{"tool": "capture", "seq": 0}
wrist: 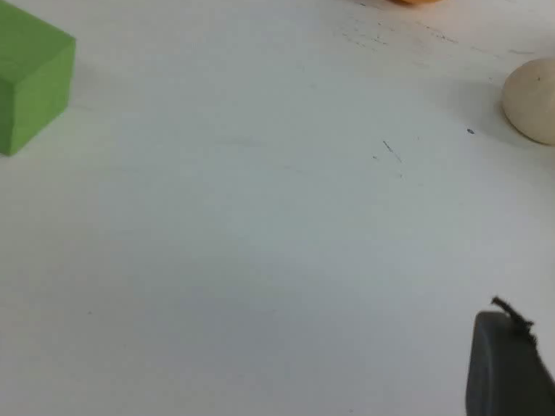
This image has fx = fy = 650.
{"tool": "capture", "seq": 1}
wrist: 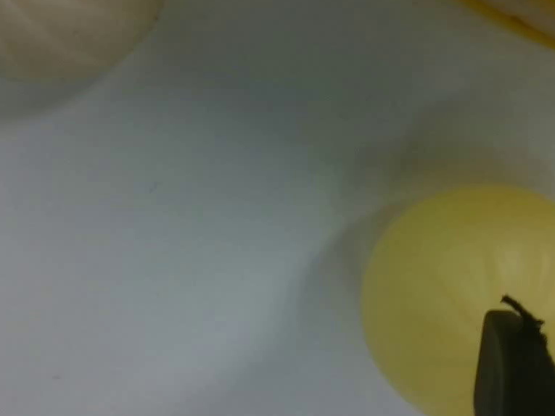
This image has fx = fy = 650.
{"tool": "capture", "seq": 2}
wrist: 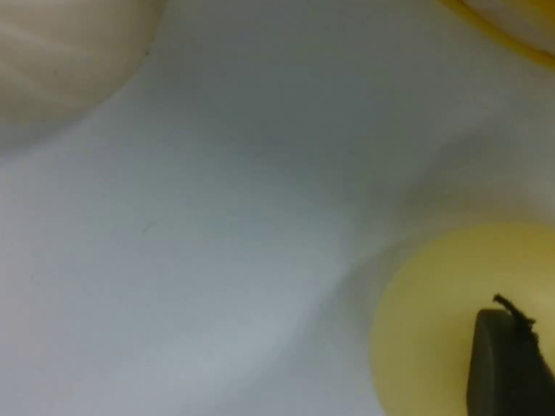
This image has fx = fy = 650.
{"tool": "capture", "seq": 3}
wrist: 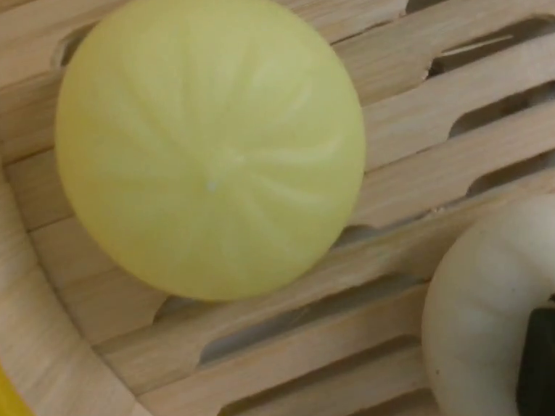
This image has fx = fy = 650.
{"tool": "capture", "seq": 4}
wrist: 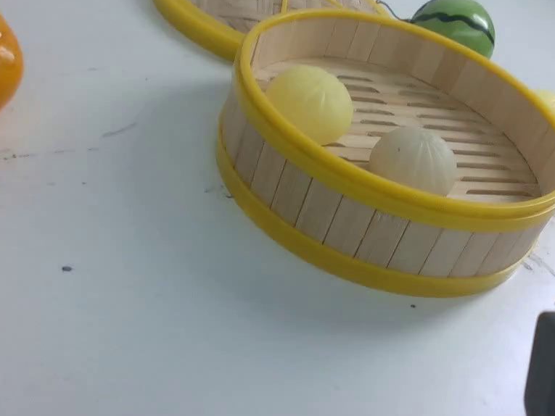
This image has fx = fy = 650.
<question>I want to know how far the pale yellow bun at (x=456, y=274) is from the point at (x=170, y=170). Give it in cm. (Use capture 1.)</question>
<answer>6.7</answer>
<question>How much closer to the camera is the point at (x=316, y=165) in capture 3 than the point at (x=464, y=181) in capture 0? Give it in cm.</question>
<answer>20.8</answer>
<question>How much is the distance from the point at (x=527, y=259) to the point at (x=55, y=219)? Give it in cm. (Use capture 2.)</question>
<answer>9.5</answer>
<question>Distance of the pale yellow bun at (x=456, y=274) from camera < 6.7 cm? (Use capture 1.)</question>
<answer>no</answer>
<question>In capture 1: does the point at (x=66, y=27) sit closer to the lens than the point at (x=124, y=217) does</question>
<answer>yes</answer>
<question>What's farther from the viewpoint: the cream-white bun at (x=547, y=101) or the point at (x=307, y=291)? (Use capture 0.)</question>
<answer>cream-white bun at (x=547, y=101)</answer>
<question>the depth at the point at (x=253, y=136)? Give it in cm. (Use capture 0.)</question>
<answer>28.7</answer>
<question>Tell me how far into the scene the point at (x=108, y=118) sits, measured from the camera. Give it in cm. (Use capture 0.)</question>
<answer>26.6</answer>
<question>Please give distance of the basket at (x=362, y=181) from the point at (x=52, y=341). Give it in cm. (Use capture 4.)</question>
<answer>15.8</answer>
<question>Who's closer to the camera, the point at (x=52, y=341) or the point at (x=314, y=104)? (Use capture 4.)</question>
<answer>point at (x=52, y=341)</answer>
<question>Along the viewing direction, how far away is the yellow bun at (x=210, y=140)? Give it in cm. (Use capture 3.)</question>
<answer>10.0</answer>
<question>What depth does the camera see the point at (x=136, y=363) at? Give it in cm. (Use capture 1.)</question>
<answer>16.2</answer>
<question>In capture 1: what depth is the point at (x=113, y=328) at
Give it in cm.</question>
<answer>16.0</answer>
